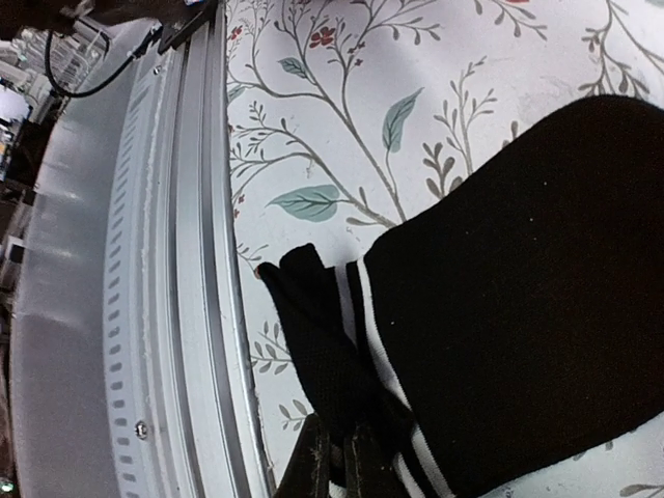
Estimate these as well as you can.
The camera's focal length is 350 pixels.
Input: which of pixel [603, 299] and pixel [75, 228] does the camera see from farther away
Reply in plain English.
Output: Comparing pixel [75, 228] and pixel [603, 299], the more distant object is pixel [75, 228].
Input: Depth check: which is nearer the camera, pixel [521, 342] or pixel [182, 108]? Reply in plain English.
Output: When pixel [521, 342] and pixel [182, 108] are compared by distance to the camera, the closer is pixel [521, 342].
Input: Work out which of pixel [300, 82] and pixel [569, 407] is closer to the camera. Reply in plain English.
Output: Between pixel [300, 82] and pixel [569, 407], the lens is nearest to pixel [569, 407].
